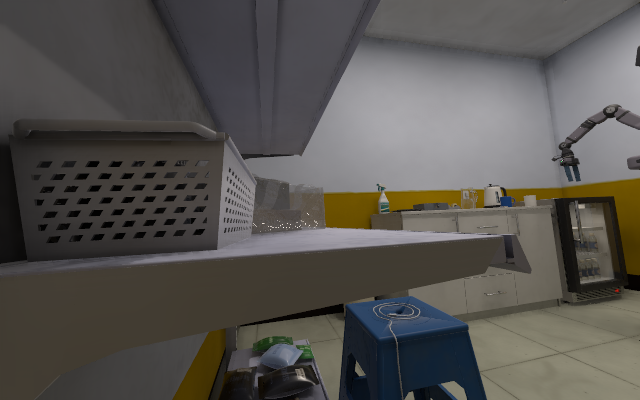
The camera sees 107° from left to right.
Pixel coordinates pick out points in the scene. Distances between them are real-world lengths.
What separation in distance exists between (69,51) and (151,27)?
0.243 meters

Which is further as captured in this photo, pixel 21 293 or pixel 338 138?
pixel 338 138

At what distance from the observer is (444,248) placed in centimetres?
18.0

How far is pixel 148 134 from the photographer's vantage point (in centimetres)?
18.2

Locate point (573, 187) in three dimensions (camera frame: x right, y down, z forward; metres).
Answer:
(2.805, -0.138, 2.623)

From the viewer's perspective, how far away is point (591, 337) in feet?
4.703

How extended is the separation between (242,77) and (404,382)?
921 millimetres

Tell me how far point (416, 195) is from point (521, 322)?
1208 millimetres

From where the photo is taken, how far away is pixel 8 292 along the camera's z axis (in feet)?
0.400

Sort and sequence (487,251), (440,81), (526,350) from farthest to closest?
(440,81)
(526,350)
(487,251)

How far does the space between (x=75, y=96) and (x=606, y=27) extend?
4.050m

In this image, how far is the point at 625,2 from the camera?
2.126 m

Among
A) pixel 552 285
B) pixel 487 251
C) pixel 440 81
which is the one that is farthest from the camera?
pixel 440 81

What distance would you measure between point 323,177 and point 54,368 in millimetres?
2021

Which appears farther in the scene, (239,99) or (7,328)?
(239,99)

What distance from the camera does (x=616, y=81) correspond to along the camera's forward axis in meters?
2.282

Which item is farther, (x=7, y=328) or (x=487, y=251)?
(x=487, y=251)

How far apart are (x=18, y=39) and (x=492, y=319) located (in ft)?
7.846

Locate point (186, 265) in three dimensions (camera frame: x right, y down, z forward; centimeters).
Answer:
(-7.9, 3.9, 14.1)

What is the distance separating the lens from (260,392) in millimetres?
848

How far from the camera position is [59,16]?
9.00 inches

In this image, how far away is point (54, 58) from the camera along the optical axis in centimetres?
22.2

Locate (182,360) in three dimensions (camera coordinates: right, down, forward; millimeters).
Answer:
(-303, 354, 523)
